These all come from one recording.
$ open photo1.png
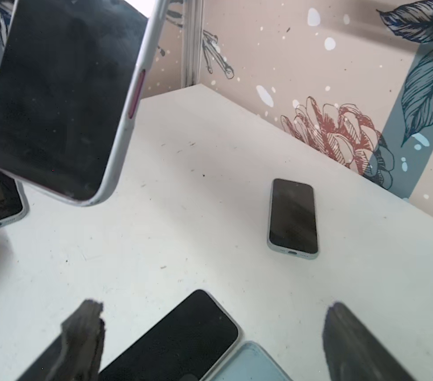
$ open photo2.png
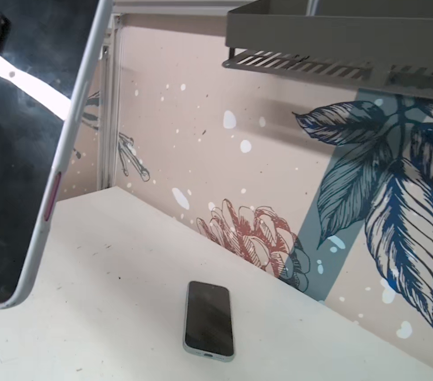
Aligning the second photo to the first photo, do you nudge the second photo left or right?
right
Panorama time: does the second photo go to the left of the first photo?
no
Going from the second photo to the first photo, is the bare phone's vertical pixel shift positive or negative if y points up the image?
positive
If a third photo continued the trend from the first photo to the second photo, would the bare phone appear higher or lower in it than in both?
lower
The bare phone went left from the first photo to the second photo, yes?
yes
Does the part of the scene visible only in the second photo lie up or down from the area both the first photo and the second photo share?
up
